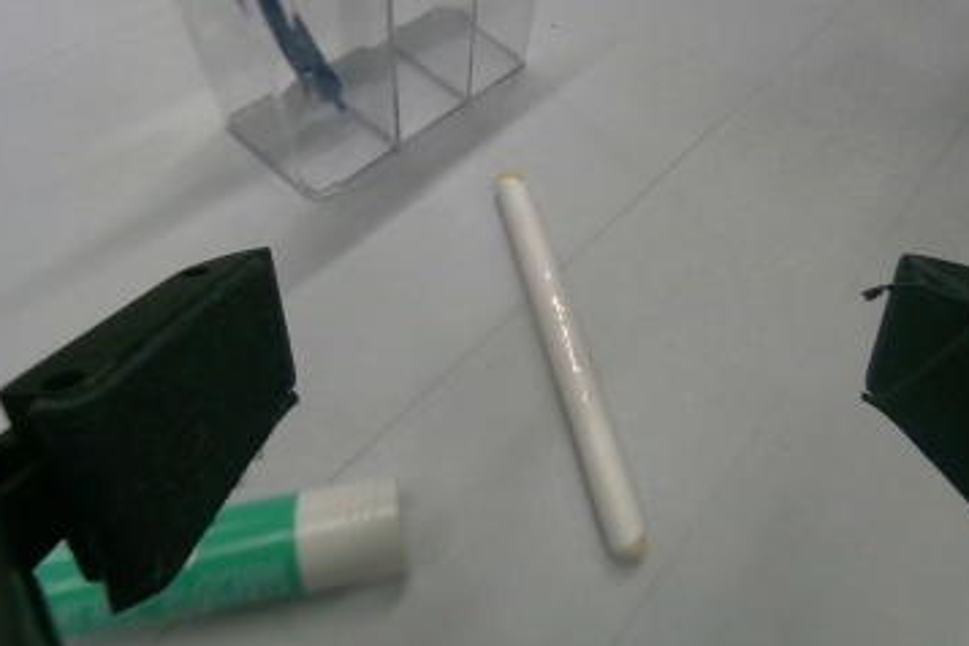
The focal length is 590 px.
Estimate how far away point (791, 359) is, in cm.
21.7
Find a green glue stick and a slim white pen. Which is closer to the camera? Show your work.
Green glue stick: pixel (310, 541), depth ≈ 14.3 cm
Slim white pen: pixel (606, 470), depth ≈ 18.0 cm
Compare the depths: 14.3 < 18.0
Closer to the camera: green glue stick
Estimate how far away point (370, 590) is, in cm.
15.9
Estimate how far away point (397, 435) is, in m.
0.182
